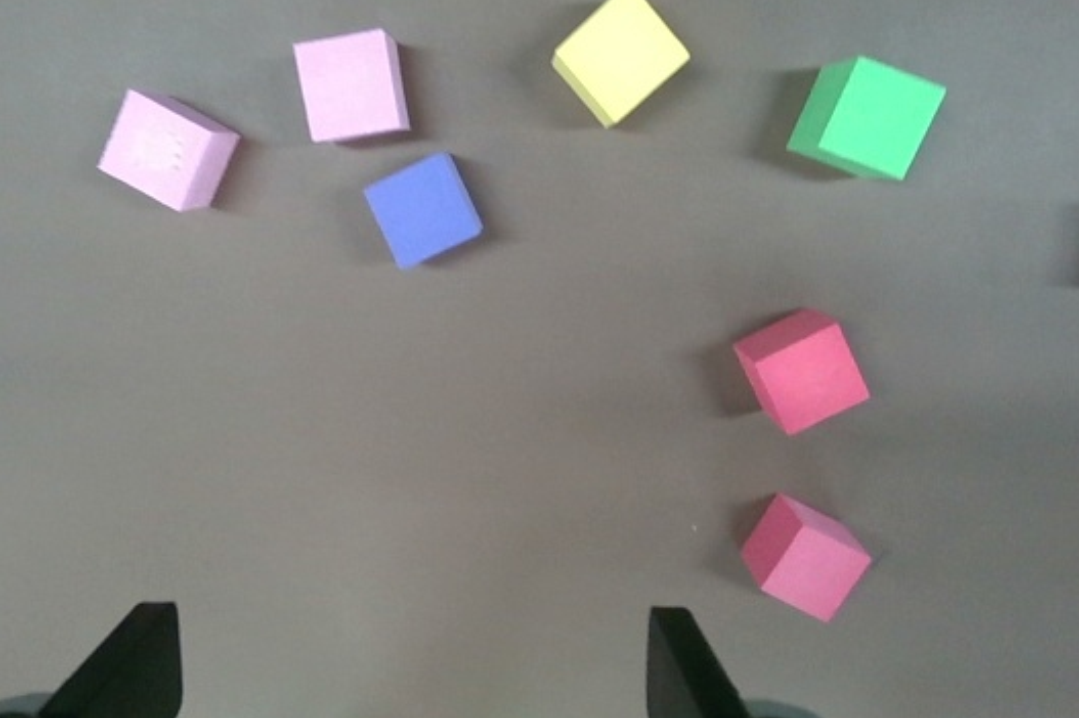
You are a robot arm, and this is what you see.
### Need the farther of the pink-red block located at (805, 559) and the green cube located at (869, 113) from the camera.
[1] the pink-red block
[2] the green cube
[1] the pink-red block

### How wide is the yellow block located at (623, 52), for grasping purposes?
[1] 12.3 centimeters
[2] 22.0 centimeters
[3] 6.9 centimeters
[3] 6.9 centimeters

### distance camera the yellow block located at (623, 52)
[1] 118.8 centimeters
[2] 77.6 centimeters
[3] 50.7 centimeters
[3] 50.7 centimeters

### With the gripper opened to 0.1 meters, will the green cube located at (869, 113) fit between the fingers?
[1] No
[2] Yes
[2] Yes

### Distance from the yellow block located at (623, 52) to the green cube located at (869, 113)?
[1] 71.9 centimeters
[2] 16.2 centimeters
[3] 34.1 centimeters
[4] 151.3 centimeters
[2] 16.2 centimeters

